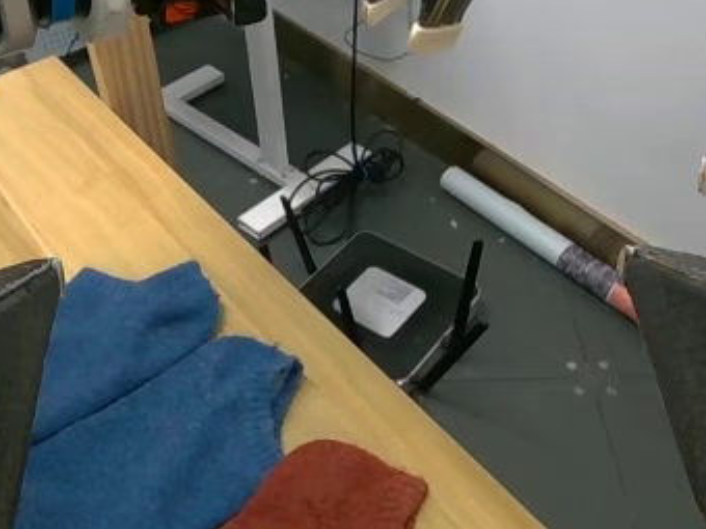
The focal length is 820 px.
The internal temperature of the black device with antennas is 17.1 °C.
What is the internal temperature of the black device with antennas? 17.1 °C
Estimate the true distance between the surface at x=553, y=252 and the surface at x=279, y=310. Approximately 36.3 inches.
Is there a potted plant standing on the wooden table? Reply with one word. No
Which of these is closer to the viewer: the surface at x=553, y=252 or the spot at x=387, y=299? The spot at x=387, y=299.
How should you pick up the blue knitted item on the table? Pinch a fold of fabric and lift gently
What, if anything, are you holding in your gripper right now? Nothing, the gripper is empty
